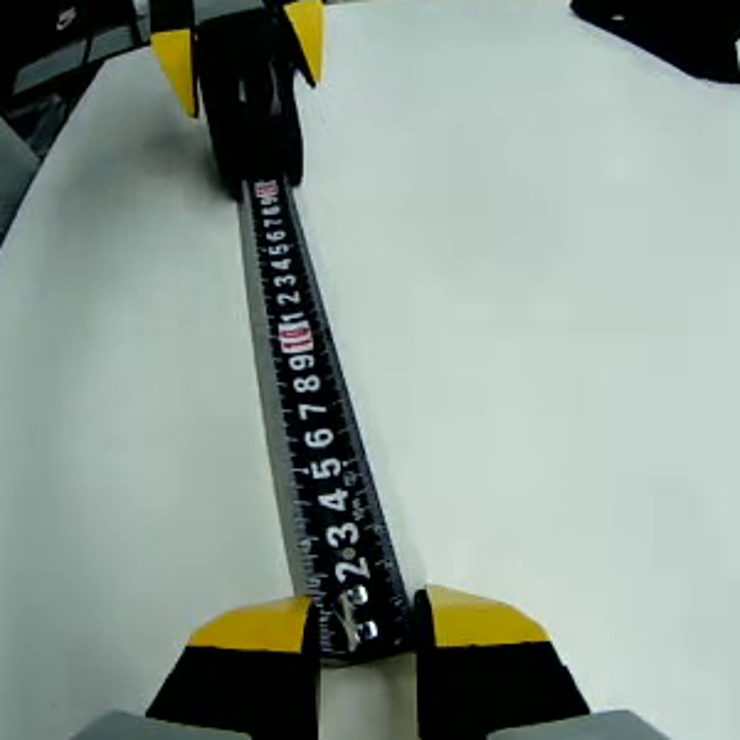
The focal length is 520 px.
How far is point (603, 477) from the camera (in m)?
0.143
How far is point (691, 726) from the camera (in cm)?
9.0
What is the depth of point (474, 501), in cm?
14.3
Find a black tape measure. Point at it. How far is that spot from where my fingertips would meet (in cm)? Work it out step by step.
Where the fingertips would meet: at (371, 591), depth ≈ 12.5 cm
Black tape measure: at (341, 548), depth ≈ 12.8 cm
Forward = object depth - fingertip depth = 12.8 - 12.5 = 0.3 cm
Right of the fingertips ≈ -0.8 cm
Down from the fingertips ≈ -1.1 cm
Straight-line distance = sqrt(forward^2 + right^2 + down^2) = sqrt(0.3^2 + (-0.8)^2 + (-1.1)^2) = 1.4 cm
